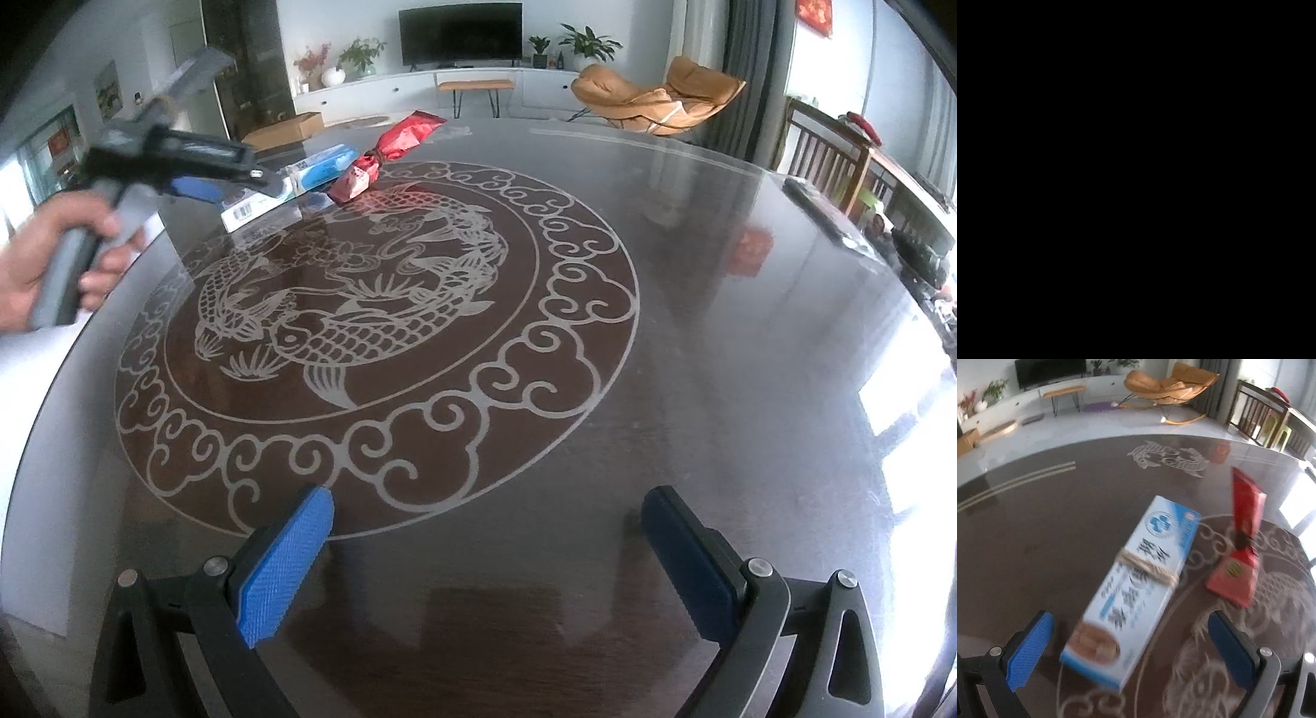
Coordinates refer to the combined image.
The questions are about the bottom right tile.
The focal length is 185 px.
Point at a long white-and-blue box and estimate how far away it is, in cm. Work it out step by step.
Pixel: (1131, 588)
Edge pixels: (1106, 575), (1166, 607)
Span in pixels = √((1166 − 1106)² + (607 − 575)²) = 68 px
True span ≈ 4.3 cm
Depth = focal length × true span / span in pixels = 185 × 4.3 / 68 = 11.7 cm
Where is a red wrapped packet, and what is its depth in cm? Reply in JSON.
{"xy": [1243, 543], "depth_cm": 13.1}
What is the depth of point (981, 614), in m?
0.12
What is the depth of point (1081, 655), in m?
0.09
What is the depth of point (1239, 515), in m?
0.14
